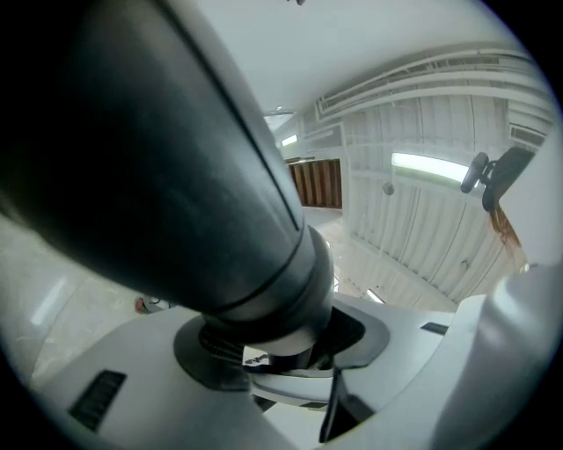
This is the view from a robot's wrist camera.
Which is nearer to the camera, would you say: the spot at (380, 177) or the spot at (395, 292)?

spot at (380, 177)

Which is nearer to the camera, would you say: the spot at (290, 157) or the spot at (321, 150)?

spot at (321, 150)

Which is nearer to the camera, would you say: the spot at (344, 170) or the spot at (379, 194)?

spot at (379, 194)

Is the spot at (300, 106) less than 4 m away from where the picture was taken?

yes

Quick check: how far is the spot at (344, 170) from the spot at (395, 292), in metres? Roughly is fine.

3.0

